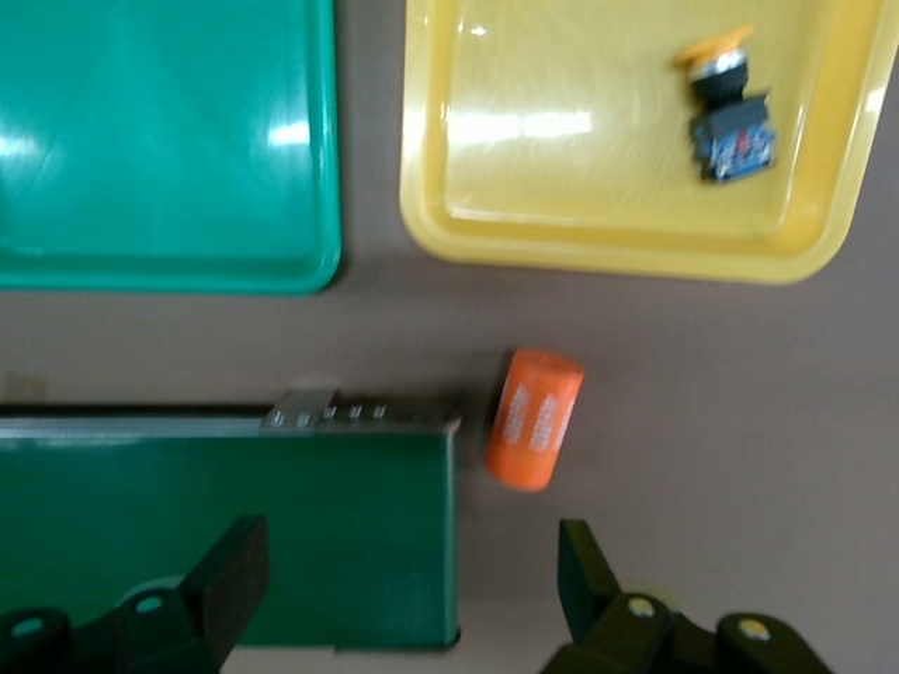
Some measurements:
how do i move the hand so it points straight at the green tray at (170, 125), left/right and up/down
Answer in mm. Answer: 161 millimeters left, then 171 millimeters up
how do i move the hand so it points straight at the orange cylinder at (544, 379), left/right and up/down
Answer in mm. Answer: 68 millimeters right, then 15 millimeters up
Please estimate how far the orange cylinder at (544, 379) lies ahead of the gripper tips along its pointing axis. Answer in mm. Answer: ~173 millimeters
Along the approach axis only, how far from the fingertips to the green tray at (170, 125)? Answer in mm. Answer: ~189 millimeters
